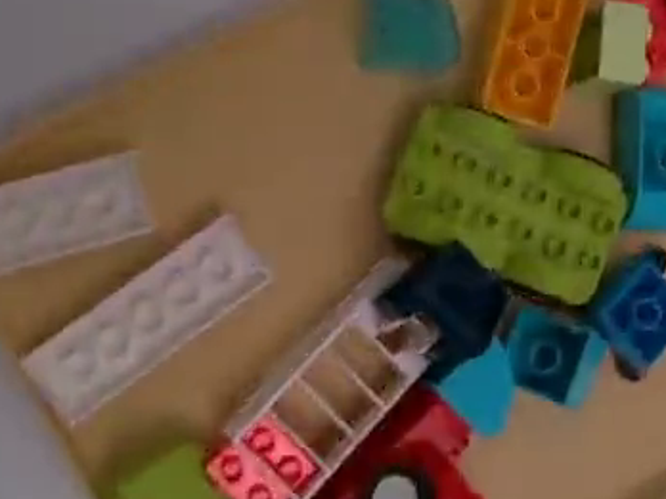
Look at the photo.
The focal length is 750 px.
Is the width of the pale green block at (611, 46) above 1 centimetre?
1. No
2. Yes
2
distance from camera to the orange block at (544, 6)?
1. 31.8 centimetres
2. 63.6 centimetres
1
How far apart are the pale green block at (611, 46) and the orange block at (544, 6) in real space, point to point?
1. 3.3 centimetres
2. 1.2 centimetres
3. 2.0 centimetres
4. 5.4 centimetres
1
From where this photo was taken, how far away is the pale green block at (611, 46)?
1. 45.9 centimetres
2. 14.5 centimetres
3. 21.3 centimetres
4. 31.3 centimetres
4
